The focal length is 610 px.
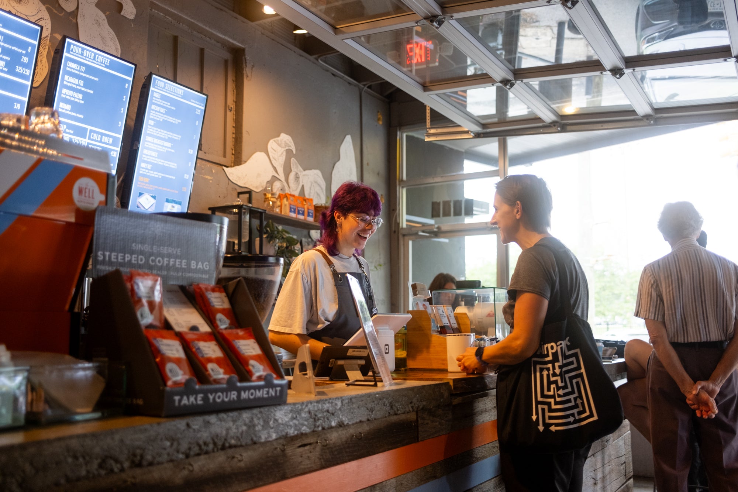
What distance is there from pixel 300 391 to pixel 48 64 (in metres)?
3.20

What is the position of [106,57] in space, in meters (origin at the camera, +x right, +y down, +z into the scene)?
(-1.56, -1.12, 3.61)

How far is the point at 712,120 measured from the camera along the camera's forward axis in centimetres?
483

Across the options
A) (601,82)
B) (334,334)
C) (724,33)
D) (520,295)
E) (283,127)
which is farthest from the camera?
(283,127)

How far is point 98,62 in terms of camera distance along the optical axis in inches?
140

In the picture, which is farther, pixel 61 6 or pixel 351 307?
pixel 61 6

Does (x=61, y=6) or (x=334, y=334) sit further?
(x=61, y=6)

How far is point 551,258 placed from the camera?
1.79m

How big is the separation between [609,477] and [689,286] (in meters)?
1.00

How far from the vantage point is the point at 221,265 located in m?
1.38

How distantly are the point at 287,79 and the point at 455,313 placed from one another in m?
4.05

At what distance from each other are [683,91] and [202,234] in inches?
171

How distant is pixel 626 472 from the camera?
10.7 feet

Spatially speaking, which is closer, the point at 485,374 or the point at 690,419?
the point at 485,374

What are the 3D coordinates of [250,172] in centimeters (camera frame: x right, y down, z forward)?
(-104, -65, 533)

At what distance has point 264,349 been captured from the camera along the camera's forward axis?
1.17 meters

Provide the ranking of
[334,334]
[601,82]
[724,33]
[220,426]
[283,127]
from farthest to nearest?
[283,127] → [601,82] → [724,33] → [334,334] → [220,426]

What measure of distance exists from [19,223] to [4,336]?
19cm

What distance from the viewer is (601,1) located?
330 cm

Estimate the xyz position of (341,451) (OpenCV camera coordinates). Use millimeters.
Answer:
(-59, 447, 1314)

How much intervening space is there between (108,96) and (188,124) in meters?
0.65

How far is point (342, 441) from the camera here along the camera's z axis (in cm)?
132

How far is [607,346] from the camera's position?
13.1 ft
